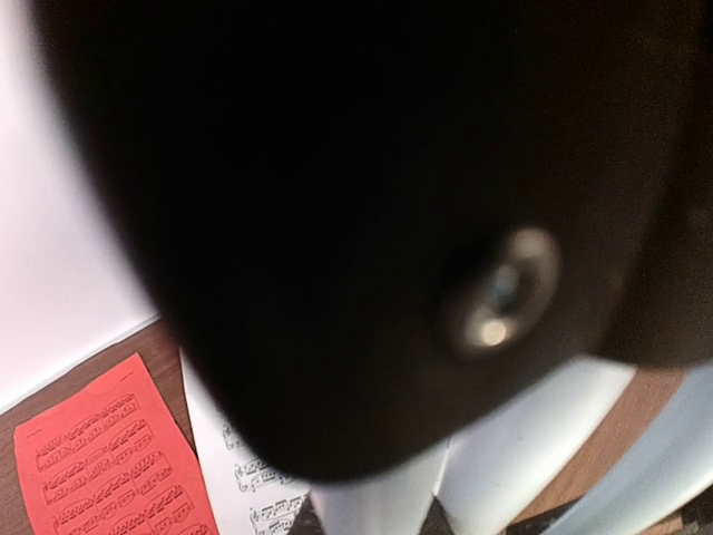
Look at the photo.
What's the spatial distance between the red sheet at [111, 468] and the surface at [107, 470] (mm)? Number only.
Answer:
6
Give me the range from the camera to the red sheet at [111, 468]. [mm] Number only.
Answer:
284
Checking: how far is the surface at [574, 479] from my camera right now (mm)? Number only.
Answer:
267
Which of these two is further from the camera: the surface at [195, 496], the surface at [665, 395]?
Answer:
surface at [665, 395]
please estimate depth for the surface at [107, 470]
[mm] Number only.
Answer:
282
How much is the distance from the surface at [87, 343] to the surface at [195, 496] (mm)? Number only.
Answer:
290
